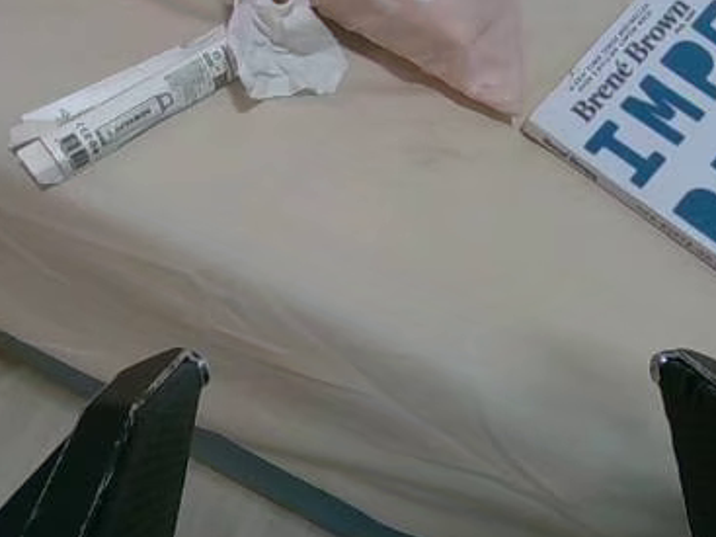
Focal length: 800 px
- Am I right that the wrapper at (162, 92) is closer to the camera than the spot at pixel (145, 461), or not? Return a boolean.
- False
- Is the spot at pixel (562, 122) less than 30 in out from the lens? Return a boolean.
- True
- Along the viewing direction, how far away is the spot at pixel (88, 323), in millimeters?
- The spot at pixel (88, 323) sits about 476 mm away.
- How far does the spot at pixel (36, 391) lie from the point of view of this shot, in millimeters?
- That's 804 mm.
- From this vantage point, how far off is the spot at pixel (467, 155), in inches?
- 17.6 in, roughly.
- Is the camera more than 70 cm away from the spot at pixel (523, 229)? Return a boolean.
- False
